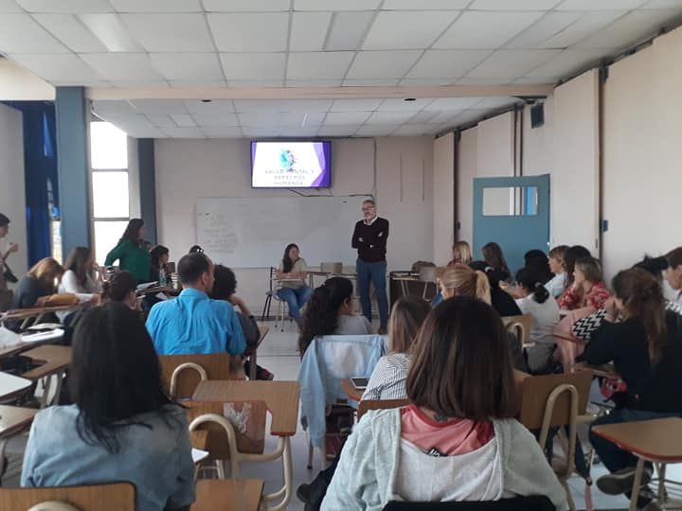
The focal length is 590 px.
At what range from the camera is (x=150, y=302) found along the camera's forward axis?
6.01 metres

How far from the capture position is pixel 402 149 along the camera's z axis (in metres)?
10.1

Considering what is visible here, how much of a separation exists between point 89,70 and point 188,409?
15.4 ft

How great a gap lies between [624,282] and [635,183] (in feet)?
9.07

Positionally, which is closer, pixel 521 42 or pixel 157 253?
pixel 521 42

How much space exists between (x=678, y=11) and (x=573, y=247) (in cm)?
196

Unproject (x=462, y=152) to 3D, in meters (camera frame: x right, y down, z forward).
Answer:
(1.85, -1.57, 9.20)

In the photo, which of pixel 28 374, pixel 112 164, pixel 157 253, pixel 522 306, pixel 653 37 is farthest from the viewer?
pixel 112 164

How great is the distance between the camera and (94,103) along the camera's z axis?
701 centimetres

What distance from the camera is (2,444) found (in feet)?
10.1

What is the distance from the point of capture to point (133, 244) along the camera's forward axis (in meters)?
6.42

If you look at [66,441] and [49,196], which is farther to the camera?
[49,196]

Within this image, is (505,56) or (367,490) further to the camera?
(505,56)

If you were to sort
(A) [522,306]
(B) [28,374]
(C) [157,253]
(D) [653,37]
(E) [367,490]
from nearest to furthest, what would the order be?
(E) [367,490] < (B) [28,374] < (A) [522,306] < (D) [653,37] < (C) [157,253]

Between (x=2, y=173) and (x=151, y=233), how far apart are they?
2.86 m

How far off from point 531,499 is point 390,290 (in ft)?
27.5

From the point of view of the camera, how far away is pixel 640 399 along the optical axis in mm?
2822

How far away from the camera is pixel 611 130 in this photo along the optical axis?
5643 millimetres

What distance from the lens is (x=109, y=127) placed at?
30.4 feet

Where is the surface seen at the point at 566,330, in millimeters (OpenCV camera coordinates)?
(1430, 479, 3885)

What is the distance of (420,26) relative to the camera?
4.61m

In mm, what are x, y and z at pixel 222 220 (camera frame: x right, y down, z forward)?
(-2002, -581, 9804)

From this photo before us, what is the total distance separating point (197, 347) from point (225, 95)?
13.3 ft
